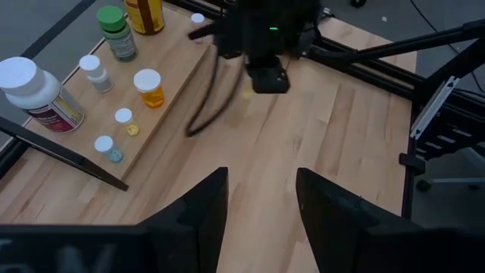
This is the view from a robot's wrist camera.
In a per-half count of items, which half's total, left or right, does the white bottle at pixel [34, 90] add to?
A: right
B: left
B

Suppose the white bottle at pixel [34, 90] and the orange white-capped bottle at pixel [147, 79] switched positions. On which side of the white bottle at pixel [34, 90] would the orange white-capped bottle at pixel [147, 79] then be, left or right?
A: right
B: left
B

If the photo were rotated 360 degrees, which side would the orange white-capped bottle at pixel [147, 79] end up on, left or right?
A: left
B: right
A

